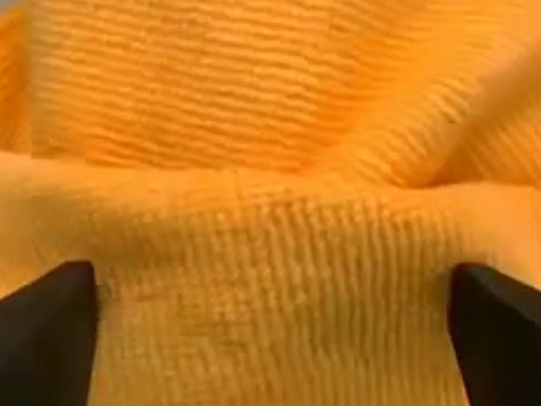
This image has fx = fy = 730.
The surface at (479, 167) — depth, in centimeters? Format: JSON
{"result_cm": 11.5}

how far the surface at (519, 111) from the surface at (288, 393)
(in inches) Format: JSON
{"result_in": 2.2}

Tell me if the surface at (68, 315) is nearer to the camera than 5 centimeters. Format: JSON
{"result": false}

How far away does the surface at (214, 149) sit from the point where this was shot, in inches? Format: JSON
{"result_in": 4.3}

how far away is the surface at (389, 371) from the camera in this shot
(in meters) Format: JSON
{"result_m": 0.113}

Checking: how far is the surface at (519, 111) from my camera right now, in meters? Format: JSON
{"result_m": 0.114}

